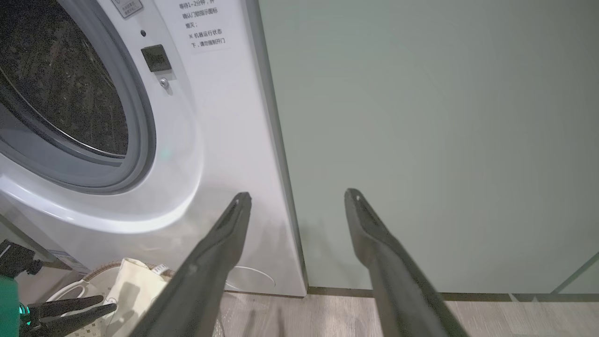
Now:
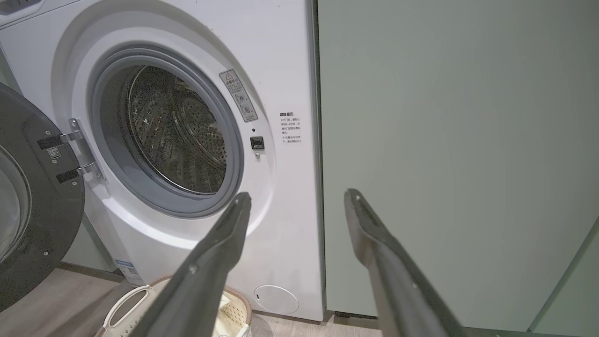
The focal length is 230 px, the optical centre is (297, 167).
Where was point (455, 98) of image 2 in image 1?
out of view
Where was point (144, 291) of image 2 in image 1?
[80, 287]
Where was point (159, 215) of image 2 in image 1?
[69, 192]
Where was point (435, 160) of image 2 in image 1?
[478, 58]
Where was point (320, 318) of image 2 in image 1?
[303, 294]
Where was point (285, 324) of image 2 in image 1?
[263, 302]
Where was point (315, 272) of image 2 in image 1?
[289, 248]
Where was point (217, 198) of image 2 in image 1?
[129, 163]
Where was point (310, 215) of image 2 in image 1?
[267, 175]
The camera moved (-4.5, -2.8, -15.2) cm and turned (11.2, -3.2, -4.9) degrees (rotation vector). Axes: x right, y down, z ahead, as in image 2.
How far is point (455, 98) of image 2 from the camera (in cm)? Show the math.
Match in image 1: out of view, so can't triangulate
Estimated depth ≈ 28.4 cm
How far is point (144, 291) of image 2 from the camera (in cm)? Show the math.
Match in image 1: (80, 287)
Lens distortion: too large to triangulate
Estimated depth ≈ 53.8 cm
